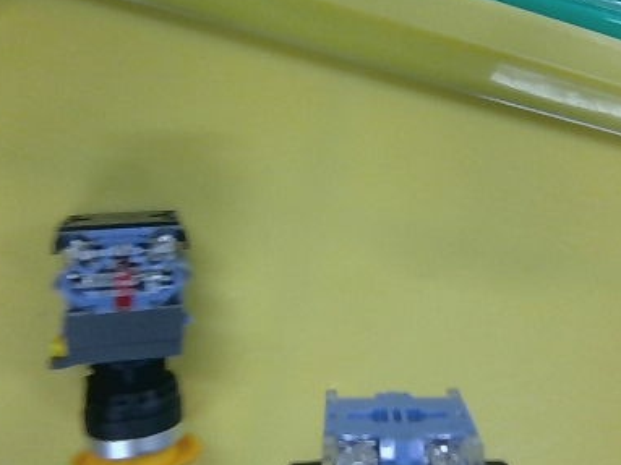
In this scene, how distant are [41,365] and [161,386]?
1.48 inches

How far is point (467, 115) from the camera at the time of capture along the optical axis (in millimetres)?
236

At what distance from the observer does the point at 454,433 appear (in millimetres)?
137

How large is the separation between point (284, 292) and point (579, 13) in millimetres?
128

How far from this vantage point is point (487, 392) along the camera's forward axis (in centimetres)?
25.4

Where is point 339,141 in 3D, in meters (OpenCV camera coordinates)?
(0.009, -0.028, 0.230)

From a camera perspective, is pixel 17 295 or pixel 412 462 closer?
pixel 412 462

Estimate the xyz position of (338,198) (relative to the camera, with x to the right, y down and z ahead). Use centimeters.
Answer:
(0.9, -1.1, 23.3)

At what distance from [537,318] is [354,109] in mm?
96

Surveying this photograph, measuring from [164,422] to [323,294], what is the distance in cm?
6.1

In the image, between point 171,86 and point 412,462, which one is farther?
point 171,86

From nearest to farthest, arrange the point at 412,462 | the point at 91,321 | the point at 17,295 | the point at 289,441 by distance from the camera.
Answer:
the point at 412,462 < the point at 91,321 < the point at 17,295 < the point at 289,441

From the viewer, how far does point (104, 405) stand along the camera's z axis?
0.210m

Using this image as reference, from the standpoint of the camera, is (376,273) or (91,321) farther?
(376,273)

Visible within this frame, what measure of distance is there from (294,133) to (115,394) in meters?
0.091

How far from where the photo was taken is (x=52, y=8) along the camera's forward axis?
0.688ft

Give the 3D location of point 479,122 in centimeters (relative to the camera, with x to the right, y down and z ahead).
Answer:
(5.4, -3.5, 23.7)

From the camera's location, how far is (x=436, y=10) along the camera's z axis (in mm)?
200

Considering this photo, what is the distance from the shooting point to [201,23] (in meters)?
0.215

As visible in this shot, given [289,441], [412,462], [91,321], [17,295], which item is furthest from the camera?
[289,441]

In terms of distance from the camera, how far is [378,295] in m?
0.241

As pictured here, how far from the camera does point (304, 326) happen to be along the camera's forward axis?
0.781 ft

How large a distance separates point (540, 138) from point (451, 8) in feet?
0.208
